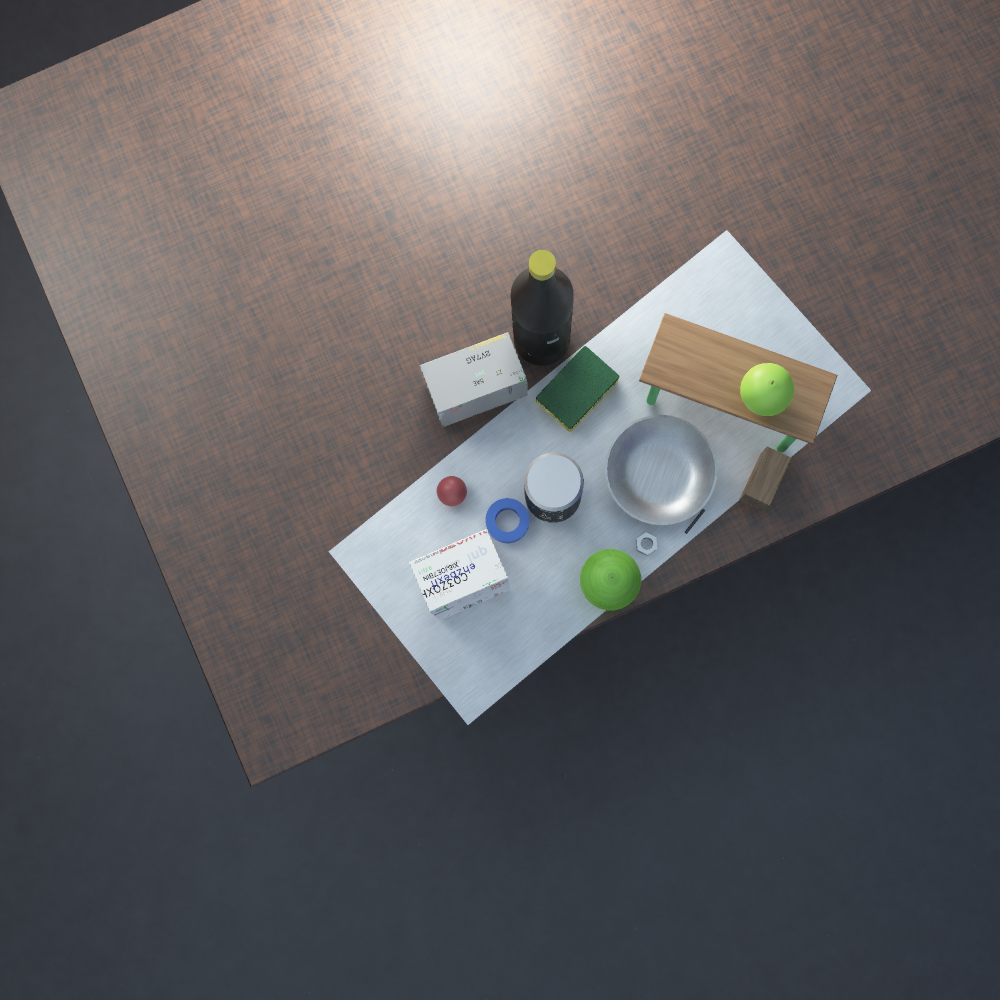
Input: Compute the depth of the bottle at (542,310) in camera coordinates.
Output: 152 centimeters
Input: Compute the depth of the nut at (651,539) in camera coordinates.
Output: 167 centimeters
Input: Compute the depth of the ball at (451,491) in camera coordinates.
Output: 166 centimeters
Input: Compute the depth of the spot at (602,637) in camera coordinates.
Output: 260 centimeters
